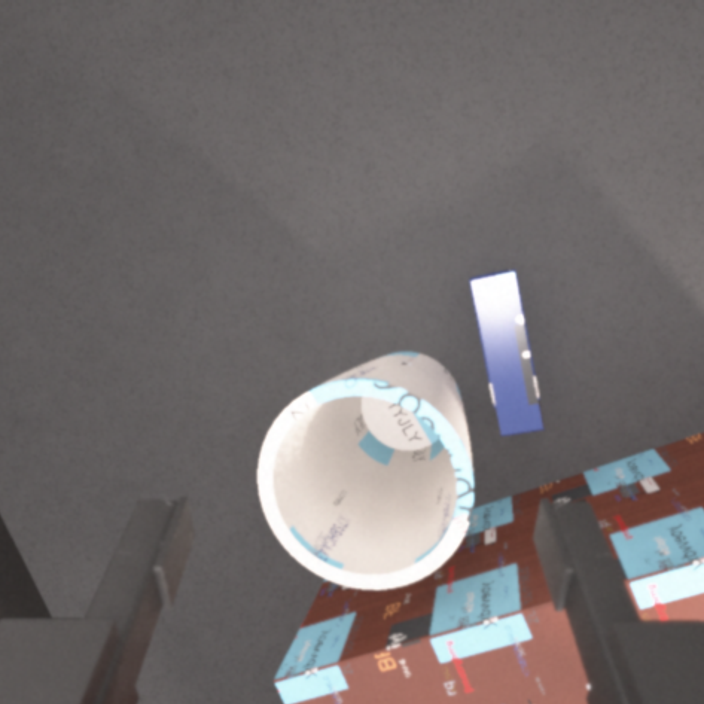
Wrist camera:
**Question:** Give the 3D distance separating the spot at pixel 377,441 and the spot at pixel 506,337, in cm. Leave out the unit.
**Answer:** 8.8

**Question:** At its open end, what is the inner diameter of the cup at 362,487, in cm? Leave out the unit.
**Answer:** 6.3

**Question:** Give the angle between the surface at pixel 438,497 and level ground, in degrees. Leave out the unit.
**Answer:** 86

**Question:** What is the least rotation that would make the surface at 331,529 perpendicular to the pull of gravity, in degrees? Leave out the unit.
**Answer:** 86

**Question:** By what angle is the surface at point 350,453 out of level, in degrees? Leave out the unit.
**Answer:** 85

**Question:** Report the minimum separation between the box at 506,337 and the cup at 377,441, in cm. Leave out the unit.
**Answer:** 1.4

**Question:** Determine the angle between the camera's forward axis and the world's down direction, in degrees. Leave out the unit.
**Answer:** 16

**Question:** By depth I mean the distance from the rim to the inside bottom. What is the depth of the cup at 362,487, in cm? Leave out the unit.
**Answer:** 10.8

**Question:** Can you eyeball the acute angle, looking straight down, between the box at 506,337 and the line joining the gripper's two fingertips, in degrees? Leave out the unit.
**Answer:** 77

